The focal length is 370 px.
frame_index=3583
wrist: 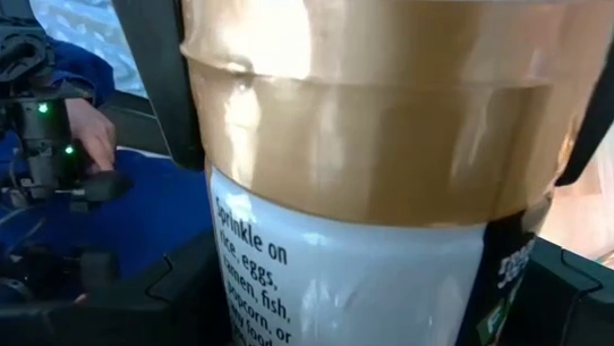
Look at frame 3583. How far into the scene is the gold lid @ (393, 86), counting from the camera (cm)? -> 3.8 cm
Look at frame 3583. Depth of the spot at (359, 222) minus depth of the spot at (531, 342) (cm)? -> -2.1 cm
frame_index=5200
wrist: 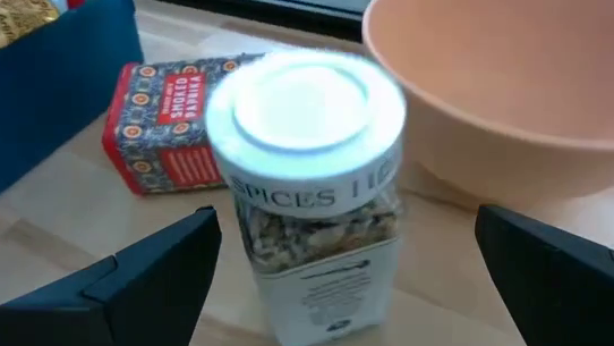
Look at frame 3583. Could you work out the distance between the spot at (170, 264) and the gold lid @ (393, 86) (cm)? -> 5.6 cm
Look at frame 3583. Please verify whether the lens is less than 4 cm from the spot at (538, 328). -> no
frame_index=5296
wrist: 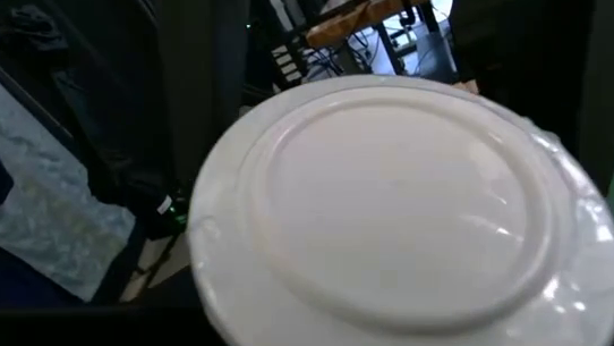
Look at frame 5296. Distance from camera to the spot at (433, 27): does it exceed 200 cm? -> yes
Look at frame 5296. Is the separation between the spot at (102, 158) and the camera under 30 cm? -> no
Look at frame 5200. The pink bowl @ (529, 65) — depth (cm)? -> 20.9 cm
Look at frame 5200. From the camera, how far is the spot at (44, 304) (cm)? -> 5.9 cm
